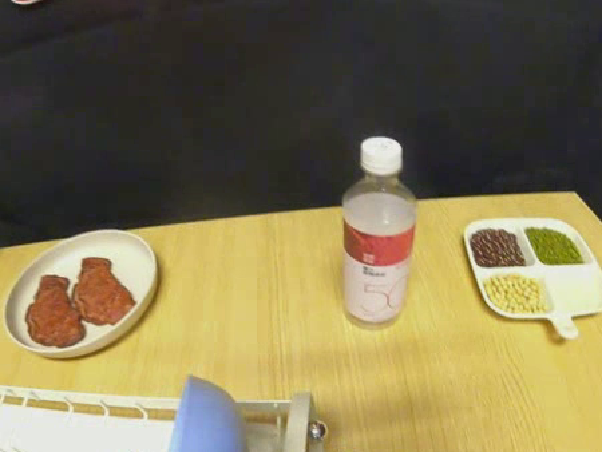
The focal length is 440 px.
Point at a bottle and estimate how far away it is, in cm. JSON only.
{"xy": [376, 198], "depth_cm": 28.4}
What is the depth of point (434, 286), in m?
0.392
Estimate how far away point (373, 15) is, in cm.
38.5
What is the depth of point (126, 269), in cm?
48.4
